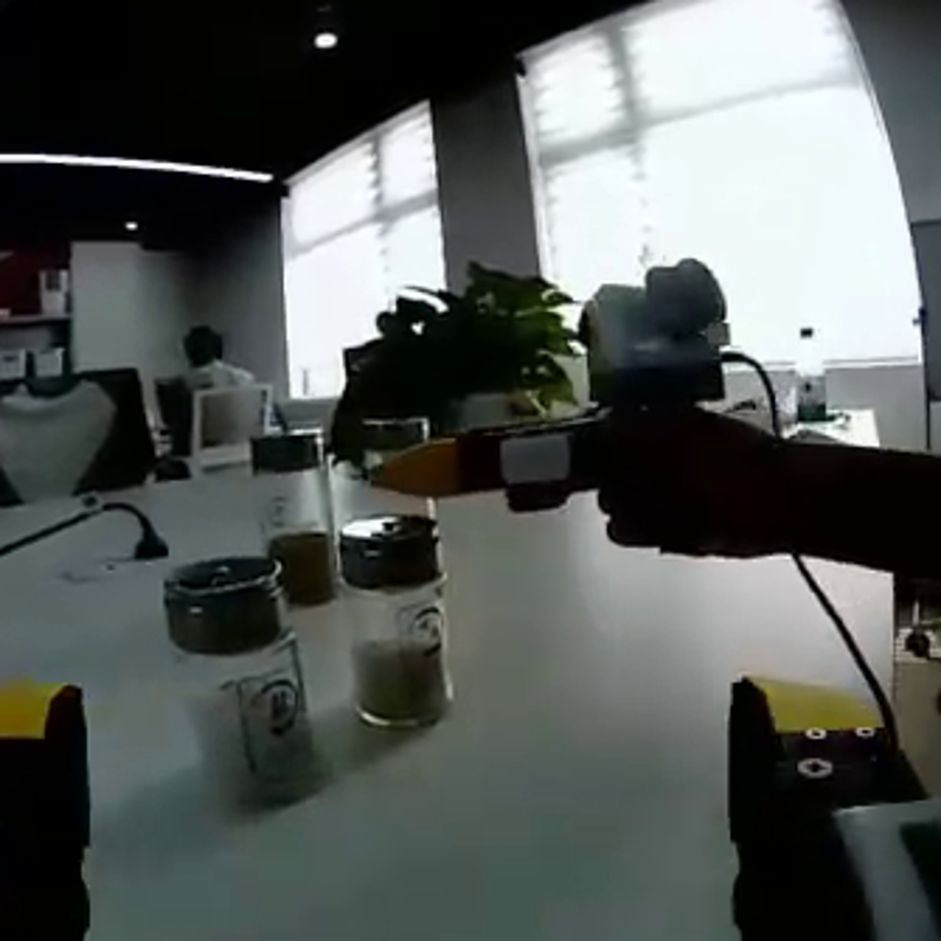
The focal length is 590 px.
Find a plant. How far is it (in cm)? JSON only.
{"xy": [445, 349], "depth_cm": 104.2}
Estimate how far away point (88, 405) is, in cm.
111.1
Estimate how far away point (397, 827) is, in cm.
16.9
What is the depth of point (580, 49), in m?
2.405
